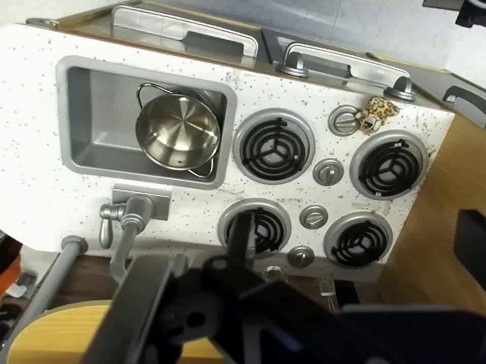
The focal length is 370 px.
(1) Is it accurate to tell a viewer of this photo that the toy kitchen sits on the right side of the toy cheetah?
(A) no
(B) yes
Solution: (B)
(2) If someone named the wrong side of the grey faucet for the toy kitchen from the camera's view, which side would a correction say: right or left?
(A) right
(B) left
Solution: (A)
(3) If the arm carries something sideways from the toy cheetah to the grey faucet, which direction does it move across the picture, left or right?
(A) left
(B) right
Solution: (A)
